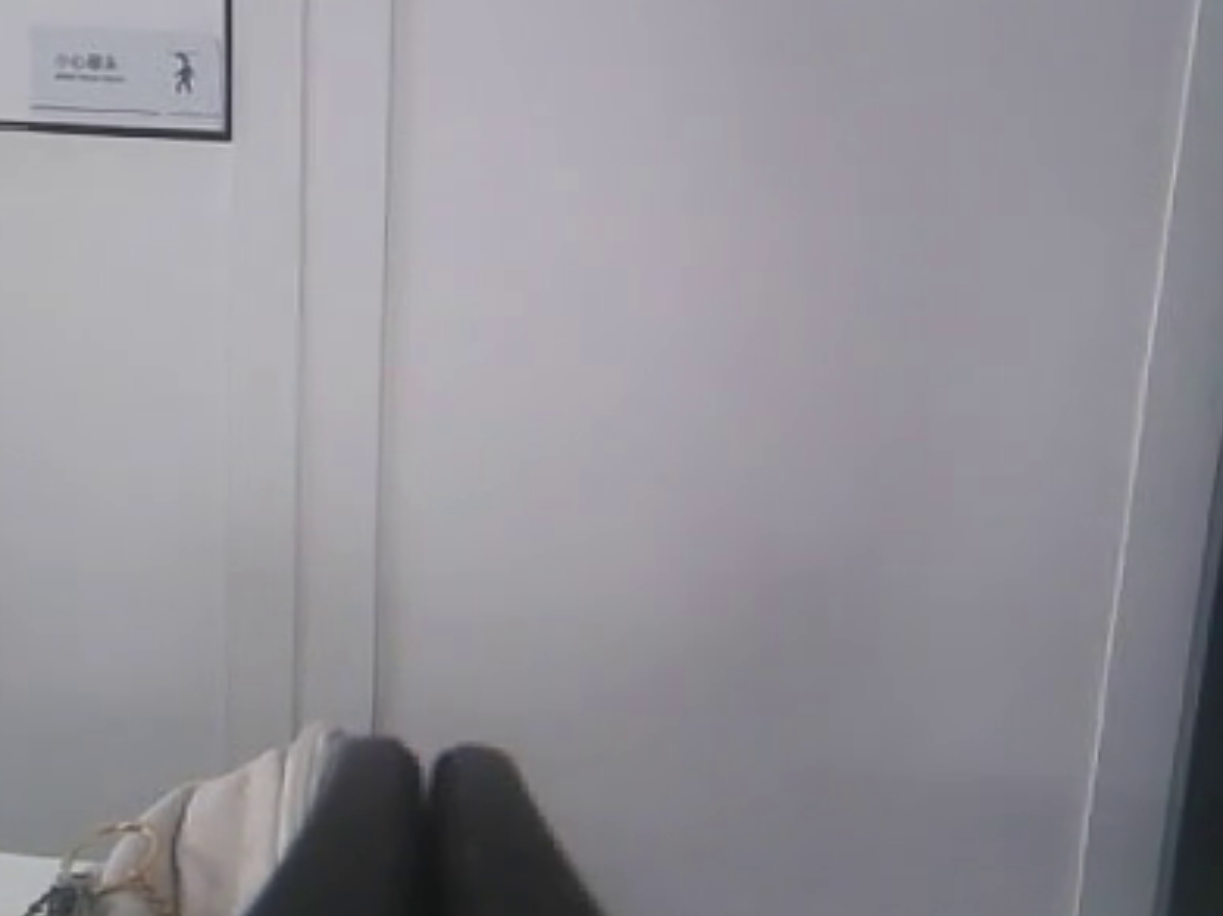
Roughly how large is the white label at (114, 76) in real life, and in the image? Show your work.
True size ~ 14.7 cm
Edge pixels: (34, 73), (224, 82)
Size in pixels = sqrt((224 - 34)**2 + (82 - 73)**2) = 190 px
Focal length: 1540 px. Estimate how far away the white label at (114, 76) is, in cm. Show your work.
Depth = focal length * true size / size in pixels = 1540 * 14.7 / 190 = 119.1 cm
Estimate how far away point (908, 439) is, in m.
1.097
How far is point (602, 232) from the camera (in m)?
1.114
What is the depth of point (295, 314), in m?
1.172
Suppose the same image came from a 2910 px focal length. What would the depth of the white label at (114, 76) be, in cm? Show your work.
Depth = focal length * true size / size in pixels = 2910 * 14.7 / 190 = 225.1 cm
